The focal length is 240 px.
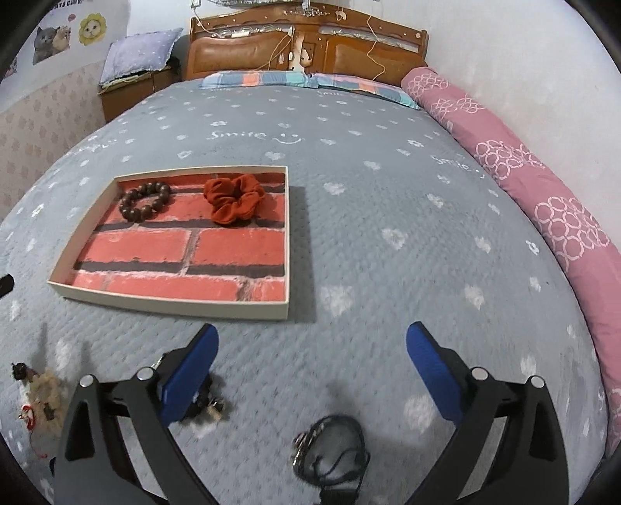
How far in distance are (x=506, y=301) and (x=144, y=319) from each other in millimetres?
469

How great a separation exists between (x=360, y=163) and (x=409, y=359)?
393 mm

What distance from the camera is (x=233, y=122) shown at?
58.7cm

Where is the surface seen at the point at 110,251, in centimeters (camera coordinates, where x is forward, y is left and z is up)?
(24.7, 28.0, 0.5)

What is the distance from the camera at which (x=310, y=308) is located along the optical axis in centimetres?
24.0

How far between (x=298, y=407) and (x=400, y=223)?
287 mm

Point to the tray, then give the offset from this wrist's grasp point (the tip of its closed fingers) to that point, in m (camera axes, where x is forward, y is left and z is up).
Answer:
(174,303), offset (0.061, 0.126, -0.007)

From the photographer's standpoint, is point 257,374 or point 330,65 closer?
point 257,374

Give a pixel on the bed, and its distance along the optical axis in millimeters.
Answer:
[388, 194], 399 millimeters

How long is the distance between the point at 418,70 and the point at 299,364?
1.762 meters

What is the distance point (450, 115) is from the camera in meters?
0.826

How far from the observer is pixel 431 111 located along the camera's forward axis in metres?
0.985

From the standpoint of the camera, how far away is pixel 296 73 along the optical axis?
1.069 m

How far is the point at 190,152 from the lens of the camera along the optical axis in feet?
1.464

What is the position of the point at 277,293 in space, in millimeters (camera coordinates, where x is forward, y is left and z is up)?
(245, 35, -40)

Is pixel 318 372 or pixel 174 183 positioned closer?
pixel 318 372

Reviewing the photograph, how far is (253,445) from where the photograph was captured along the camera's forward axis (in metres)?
0.146

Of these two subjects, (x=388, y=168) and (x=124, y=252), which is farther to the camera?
(x=388, y=168)

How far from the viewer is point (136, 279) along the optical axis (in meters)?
0.229
